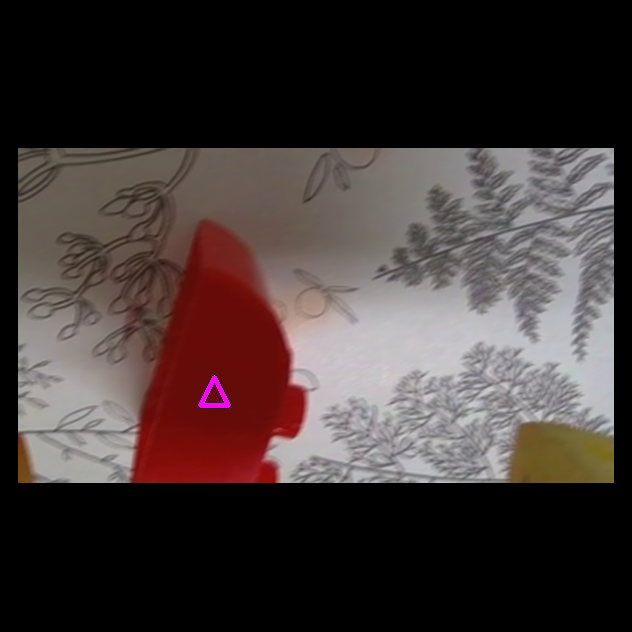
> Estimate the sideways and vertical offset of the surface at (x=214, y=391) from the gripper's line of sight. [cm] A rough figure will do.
1 centimeter left, 1 centimeter up
